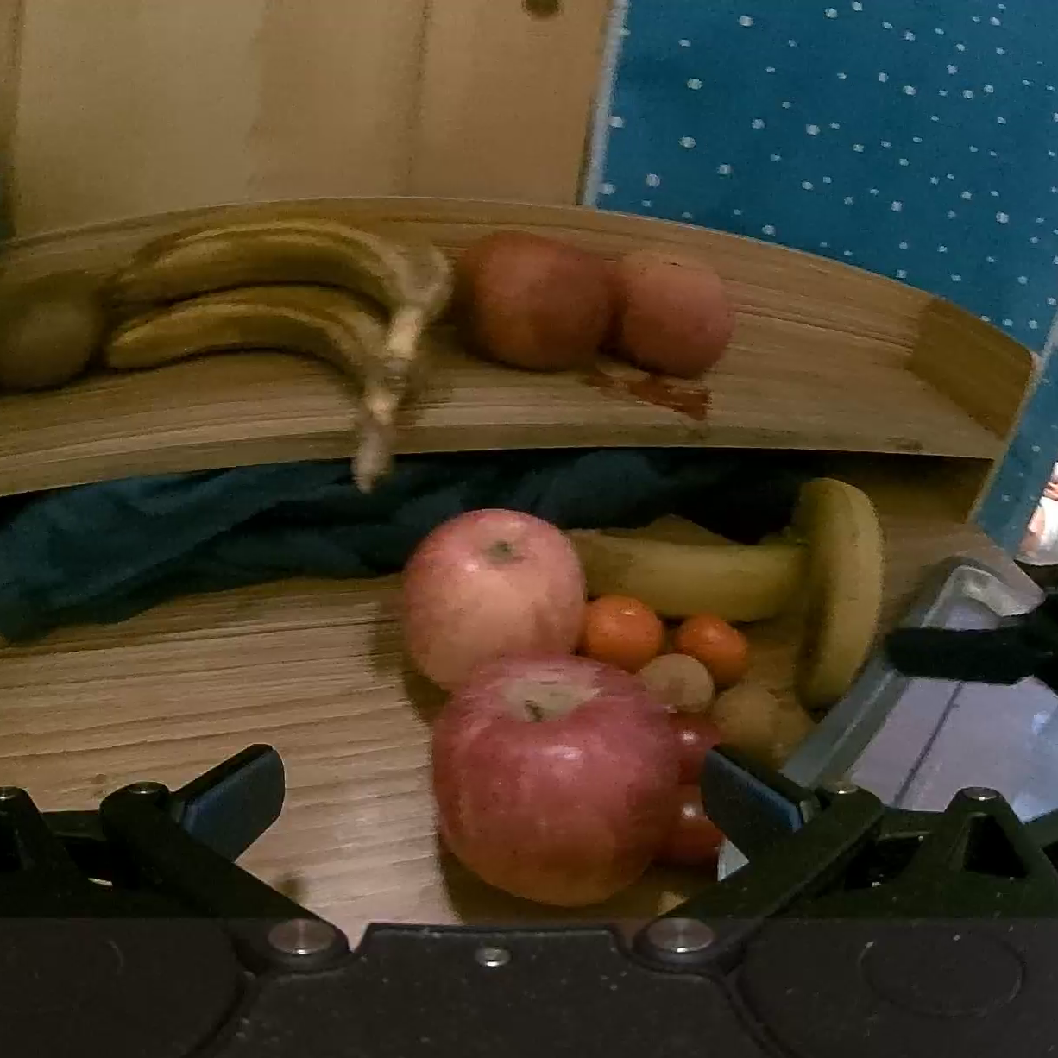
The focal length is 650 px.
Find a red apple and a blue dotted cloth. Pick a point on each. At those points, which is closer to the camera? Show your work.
Red apple: pixel (554, 757), depth: about 14.2 cm
Blue dotted cloth: pixel (923, 141), depth: about 27.9 cm
Compare the depths: 14.2 < 27.9
Closer to the camera: red apple
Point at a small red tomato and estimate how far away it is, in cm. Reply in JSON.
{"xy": [693, 843], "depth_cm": 16.7}
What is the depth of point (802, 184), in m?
0.312
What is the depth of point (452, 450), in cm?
23.9
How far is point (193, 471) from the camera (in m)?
0.211
